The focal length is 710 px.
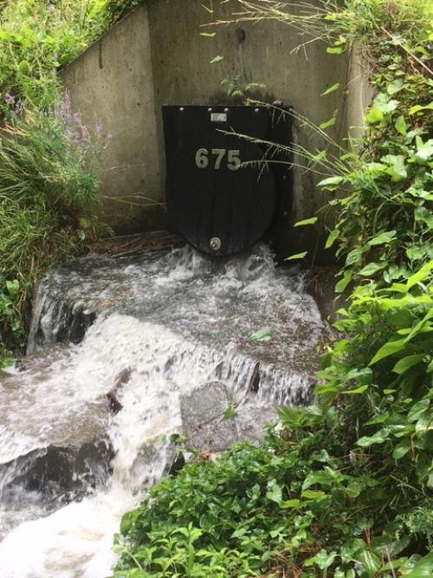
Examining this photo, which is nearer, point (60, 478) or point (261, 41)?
point (60, 478)

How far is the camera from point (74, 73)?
6414mm

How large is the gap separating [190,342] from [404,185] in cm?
188

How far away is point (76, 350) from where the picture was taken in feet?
17.6

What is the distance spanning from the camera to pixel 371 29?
14.6 feet

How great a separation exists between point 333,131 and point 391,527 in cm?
332

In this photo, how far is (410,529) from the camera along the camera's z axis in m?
2.42

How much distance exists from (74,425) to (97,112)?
3268mm

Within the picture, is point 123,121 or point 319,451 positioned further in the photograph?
point 123,121

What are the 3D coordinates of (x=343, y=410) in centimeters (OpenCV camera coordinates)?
(55, 53, 309)

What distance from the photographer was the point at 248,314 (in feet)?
16.8

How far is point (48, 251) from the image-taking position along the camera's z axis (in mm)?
6184

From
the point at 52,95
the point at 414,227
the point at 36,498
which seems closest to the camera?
the point at 414,227

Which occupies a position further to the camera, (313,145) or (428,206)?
(313,145)

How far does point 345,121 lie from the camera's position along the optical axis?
199 inches

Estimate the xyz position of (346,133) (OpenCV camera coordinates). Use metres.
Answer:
(0.92, -1.11, 5.05)

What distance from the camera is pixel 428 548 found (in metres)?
2.39

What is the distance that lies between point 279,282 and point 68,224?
81.3 inches

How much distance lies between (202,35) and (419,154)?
310cm

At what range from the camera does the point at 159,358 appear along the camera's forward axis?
4.76 m

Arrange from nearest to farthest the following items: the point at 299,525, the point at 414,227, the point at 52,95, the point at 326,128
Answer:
the point at 299,525, the point at 414,227, the point at 326,128, the point at 52,95

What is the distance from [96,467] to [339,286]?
1.84 m

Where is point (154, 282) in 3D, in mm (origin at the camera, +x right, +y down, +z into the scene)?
(-514, -50, 5914)
